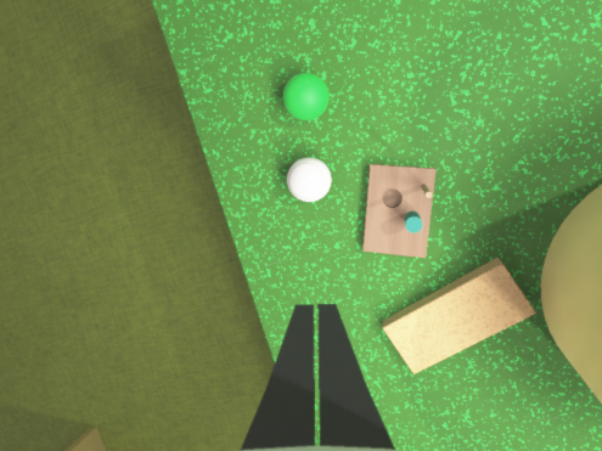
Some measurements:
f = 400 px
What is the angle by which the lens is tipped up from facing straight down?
approx. 18 degrees
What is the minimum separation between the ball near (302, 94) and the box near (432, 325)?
approx. 193 millimeters
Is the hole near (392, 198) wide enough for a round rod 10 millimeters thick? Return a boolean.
true
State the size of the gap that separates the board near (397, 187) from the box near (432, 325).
approx. 34 millimeters
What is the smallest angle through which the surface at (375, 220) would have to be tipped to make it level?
approx. 0 degrees
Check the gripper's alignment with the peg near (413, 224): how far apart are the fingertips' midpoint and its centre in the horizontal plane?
approx. 40 millimeters
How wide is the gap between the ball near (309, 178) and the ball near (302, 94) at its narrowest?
approx. 33 millimeters
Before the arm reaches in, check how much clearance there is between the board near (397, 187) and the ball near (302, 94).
approx. 62 millimeters
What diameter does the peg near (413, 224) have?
approx. 14 millimeters
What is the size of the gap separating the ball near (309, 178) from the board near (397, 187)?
approx. 34 millimeters
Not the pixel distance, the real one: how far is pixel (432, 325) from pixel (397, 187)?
approx. 128 millimeters
